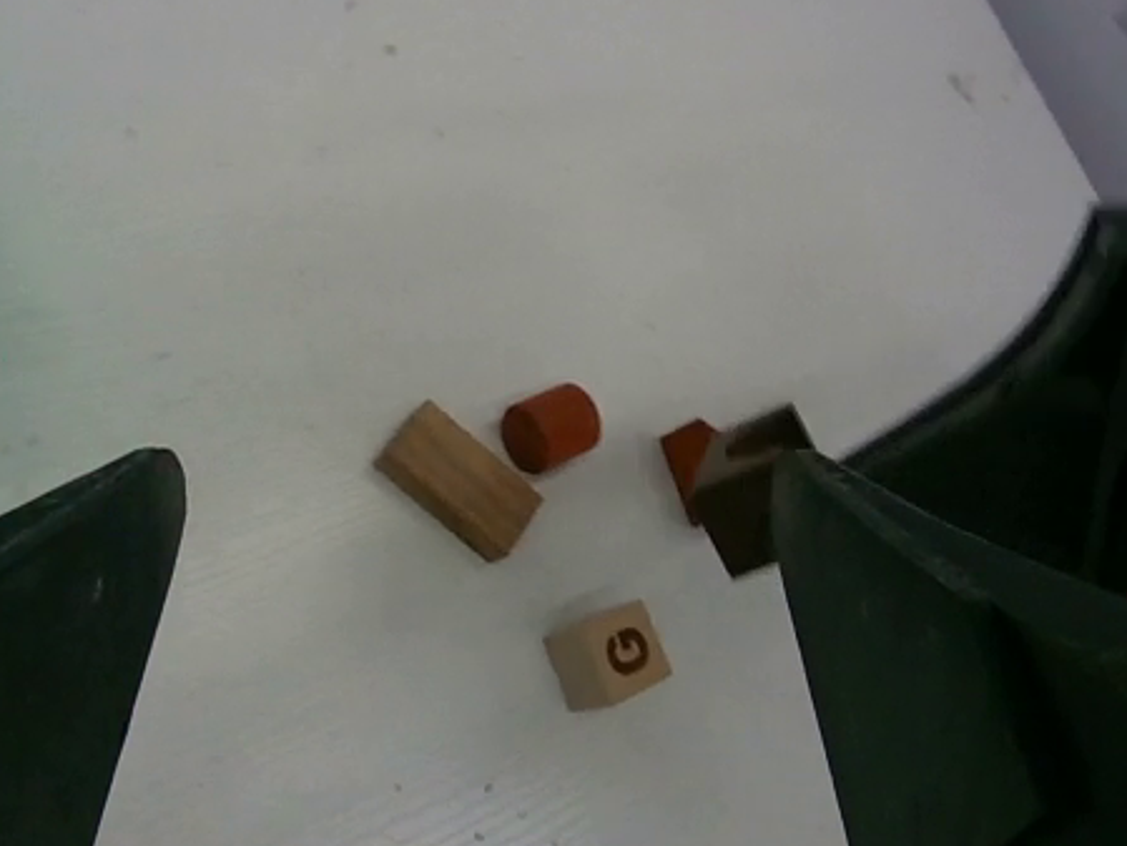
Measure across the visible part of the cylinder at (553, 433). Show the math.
Physical size ≈ 3.0 cm
Edge pixels: (533, 394), (567, 461)
Size in pixels = √((567 - 533)² + (461 - 394)²) = 75 px
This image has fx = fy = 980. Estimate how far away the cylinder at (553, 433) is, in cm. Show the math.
Depth = focal length · physical size / size in pixels = 980 · 3.0 / 75 = 39.2 cm
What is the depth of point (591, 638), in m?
0.350
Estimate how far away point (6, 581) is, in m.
0.098
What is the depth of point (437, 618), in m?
0.355
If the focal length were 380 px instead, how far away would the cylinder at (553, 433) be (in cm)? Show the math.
Depth = focal length · physical size / size in pixels = 380 · 3.0 / 75 = 15.2 cm
